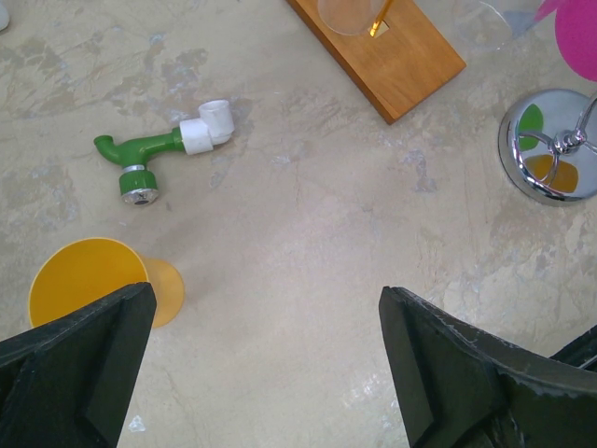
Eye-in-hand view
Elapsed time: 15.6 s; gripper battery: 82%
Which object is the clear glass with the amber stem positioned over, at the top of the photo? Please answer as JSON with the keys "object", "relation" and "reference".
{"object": "clear glass with amber stem", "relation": "on", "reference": "wooden board"}
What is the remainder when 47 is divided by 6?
The remainder is 5.
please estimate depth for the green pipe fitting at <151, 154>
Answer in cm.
43.6 centimetres
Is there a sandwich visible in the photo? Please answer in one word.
No
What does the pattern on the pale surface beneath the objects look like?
The pale surface has irregular, mottled grey and beige patches.
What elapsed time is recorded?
15.6 s
